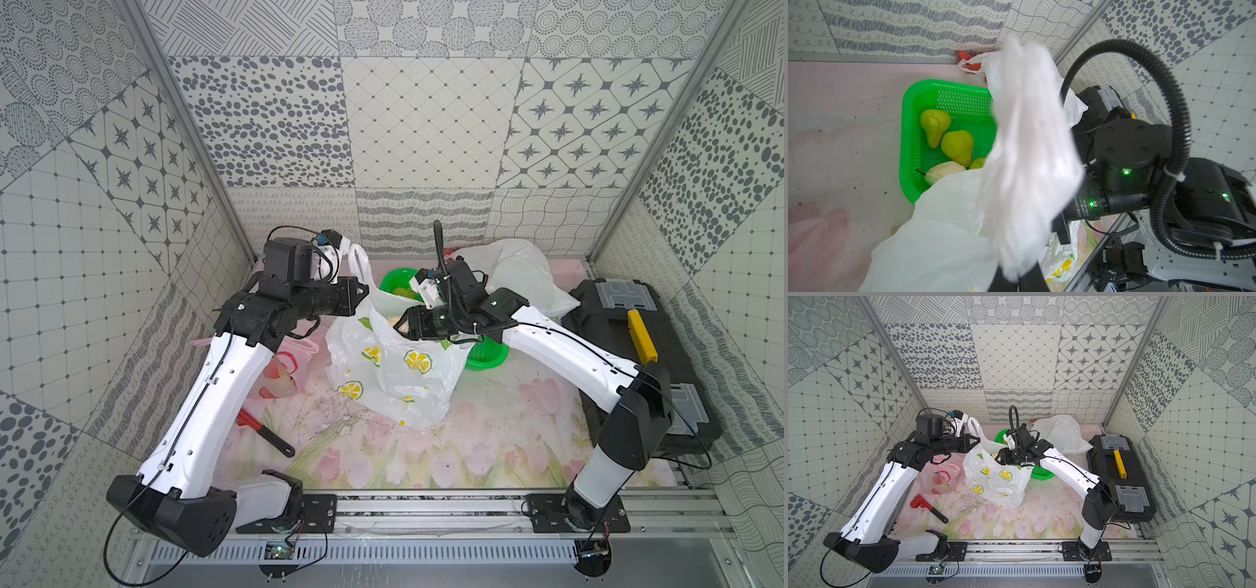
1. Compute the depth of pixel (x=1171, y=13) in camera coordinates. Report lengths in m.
About 0.520 metres.
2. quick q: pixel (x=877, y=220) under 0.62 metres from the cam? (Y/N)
Y.
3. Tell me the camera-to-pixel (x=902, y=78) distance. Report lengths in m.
About 0.435 metres.
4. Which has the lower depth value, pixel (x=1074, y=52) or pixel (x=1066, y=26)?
Pixel (x=1066, y=26).
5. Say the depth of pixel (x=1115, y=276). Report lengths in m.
About 0.472 metres.
